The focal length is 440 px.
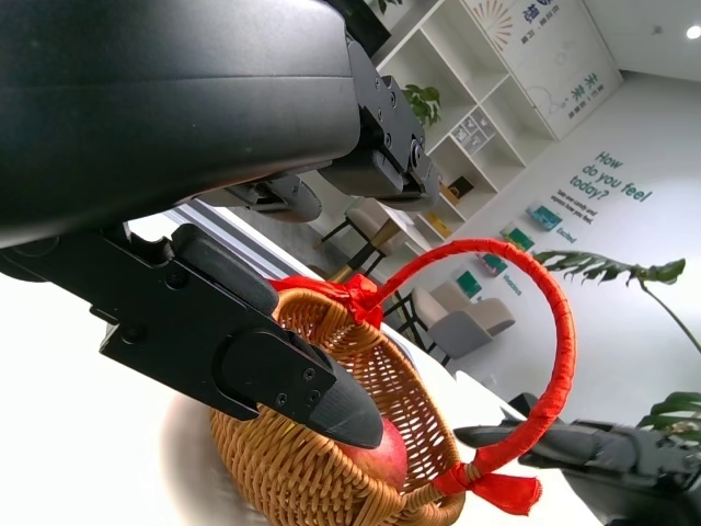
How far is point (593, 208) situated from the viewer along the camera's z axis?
335.3 centimetres

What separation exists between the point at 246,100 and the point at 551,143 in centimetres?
450.2

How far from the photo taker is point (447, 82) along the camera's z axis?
4.03m

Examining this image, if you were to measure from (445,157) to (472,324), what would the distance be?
1947mm

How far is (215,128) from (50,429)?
9.00 inches

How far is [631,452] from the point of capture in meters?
0.22

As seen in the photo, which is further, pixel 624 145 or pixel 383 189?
pixel 624 145

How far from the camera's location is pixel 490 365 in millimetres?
3320

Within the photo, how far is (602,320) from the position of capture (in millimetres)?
2866

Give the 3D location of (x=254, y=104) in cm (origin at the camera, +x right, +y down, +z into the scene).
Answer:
(-1.6, -2.5, 6.9)

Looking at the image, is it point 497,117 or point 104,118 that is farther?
point 497,117

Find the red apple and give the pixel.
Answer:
(387,452)

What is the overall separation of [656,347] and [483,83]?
258.8 cm

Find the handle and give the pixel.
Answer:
(565, 329)

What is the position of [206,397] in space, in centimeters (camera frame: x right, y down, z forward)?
(-3.4, 3.0, 9.8)

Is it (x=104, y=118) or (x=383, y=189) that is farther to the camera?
(x=383, y=189)

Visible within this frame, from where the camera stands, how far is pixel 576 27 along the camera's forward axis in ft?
11.55

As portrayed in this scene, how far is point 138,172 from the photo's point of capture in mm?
61

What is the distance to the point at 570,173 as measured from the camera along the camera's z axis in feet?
12.10

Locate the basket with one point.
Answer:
(318,449)
